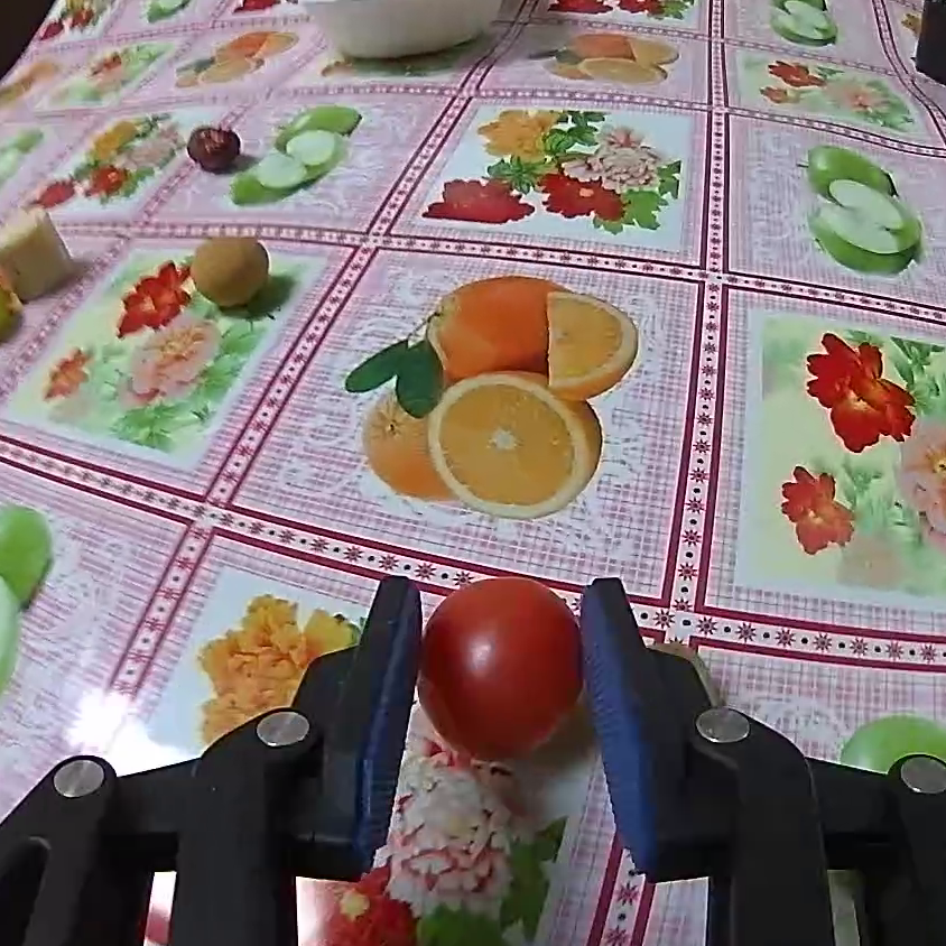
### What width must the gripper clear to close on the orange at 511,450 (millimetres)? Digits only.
46

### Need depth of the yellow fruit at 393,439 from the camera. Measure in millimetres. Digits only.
188

